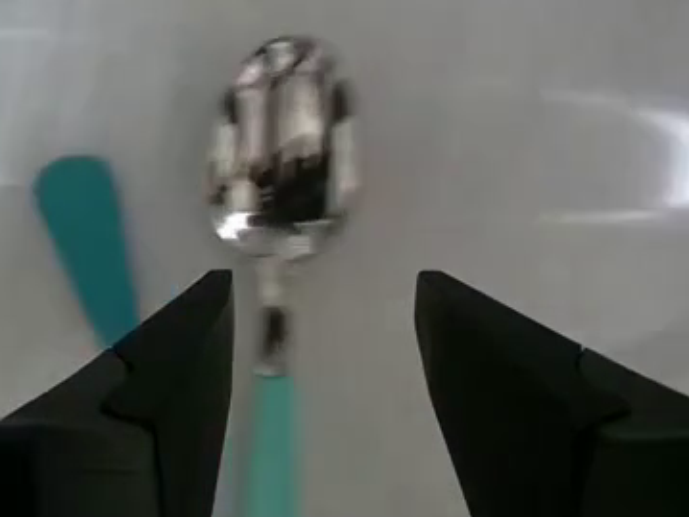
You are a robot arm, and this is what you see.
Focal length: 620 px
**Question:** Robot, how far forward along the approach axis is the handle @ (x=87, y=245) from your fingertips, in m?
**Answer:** Around 0.062 m forward.

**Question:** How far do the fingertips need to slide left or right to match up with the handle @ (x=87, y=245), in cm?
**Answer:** 6.1 cm left, roughly.

